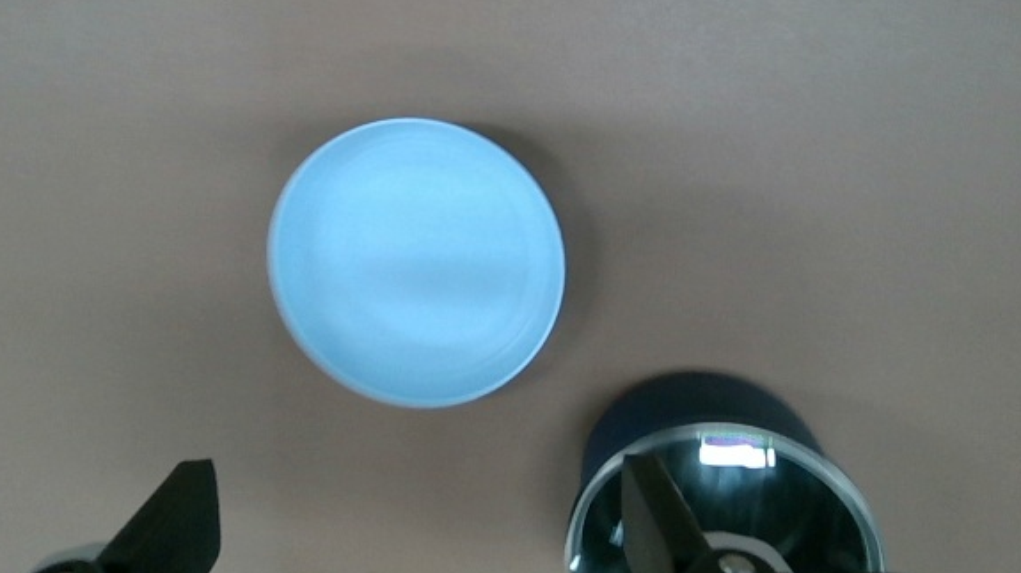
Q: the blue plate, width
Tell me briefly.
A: 7.9 in wide.
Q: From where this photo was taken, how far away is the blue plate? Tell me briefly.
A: 18.4 in.
